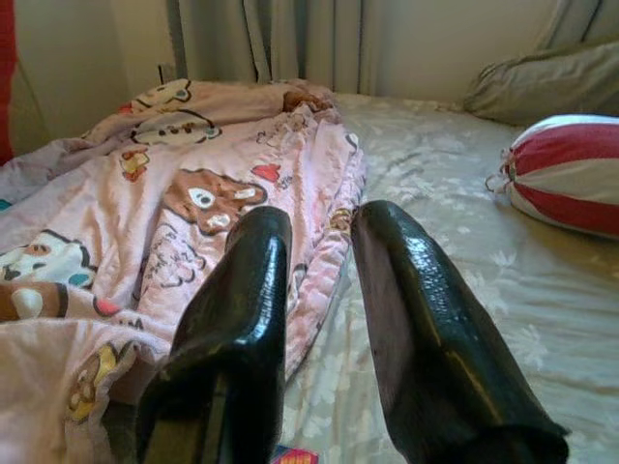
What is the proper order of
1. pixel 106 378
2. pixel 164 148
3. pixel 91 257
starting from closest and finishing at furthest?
pixel 106 378 → pixel 91 257 → pixel 164 148

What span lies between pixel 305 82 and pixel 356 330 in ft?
3.074

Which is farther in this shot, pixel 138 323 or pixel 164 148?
pixel 164 148

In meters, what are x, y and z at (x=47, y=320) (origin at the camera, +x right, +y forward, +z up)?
(-0.263, 0.396, -0.094)

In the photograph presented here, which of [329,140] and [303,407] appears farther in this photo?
[329,140]

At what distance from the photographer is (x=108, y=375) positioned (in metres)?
0.325

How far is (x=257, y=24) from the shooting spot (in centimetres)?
129.4

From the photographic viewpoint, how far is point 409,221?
3.24 inches

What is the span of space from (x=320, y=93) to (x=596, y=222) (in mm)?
785

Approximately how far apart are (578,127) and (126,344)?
2.466 feet

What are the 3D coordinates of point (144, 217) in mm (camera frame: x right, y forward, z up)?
(-261, 629, 18)

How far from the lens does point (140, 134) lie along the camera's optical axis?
36.24 inches

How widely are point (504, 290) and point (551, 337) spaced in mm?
92

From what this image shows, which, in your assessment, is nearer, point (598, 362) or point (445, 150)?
point (598, 362)

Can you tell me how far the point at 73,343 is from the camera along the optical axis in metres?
0.380

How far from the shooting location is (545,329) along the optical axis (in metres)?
0.519

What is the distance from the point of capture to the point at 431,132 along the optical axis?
3.559 ft

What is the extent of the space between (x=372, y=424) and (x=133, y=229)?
1.447 ft

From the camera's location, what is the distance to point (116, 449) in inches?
14.03

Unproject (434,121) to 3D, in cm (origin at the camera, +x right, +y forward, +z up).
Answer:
(39.0, 115.7, 32.4)

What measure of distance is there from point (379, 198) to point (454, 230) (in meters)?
0.158

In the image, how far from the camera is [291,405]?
41.3cm

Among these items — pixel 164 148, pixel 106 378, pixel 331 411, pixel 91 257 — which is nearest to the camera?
pixel 106 378
